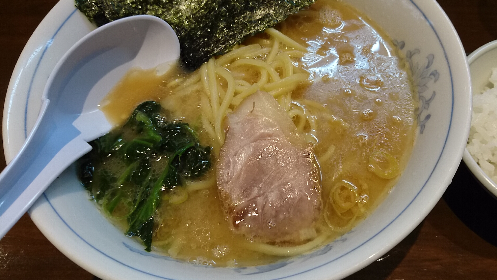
[request] How long is the chashu pork, as best you can tell (mm)? Just the number.
[reply] 65
[request] gripper aperture needed for the chashu pork (mm)? Just the number.
[reply] 44
[request] Give the depth of the spinach near (142, 167) relative to the camera. Answer in mm. Just the number.
[reply] 178
